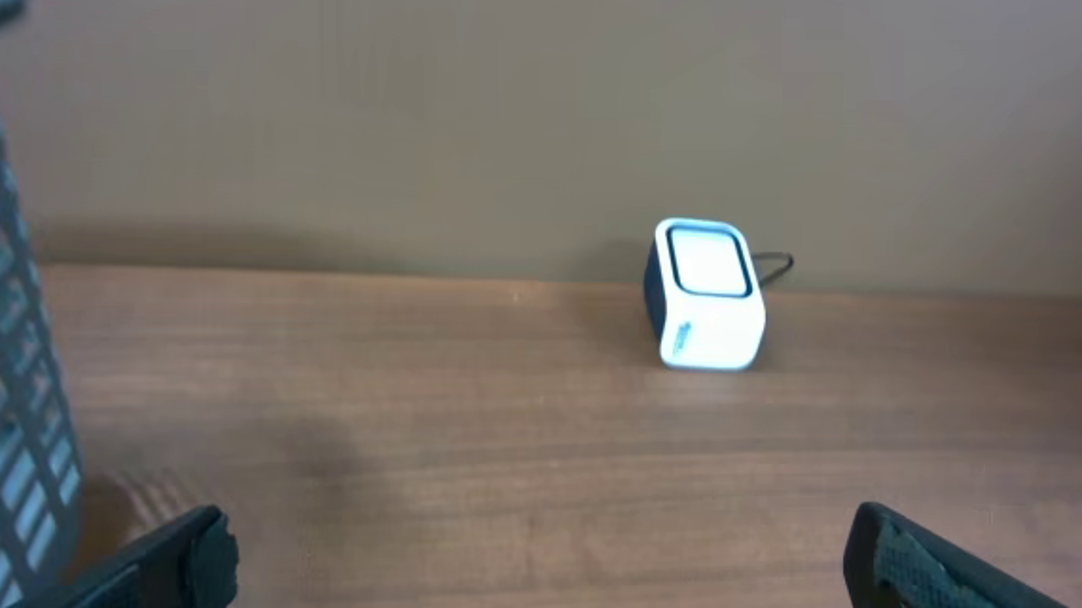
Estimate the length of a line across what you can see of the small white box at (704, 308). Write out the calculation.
Actual size ≈ 13.9 cm
Opposite edges: (704, 220), (704, 368)
Size in the image = 368 - 220 = 148 px
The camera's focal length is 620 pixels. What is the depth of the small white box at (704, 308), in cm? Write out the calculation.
Distance = focal length · actual size / size in the image = 620 · 13.9 / 148 = 58.2 cm
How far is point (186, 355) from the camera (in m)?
0.481
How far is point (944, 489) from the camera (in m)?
0.467
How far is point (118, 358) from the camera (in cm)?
46.9
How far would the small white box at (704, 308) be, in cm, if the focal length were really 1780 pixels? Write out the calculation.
Distance = focal length · actual size / size in the image = 1780 · 13.9 / 148 = 167.2 cm
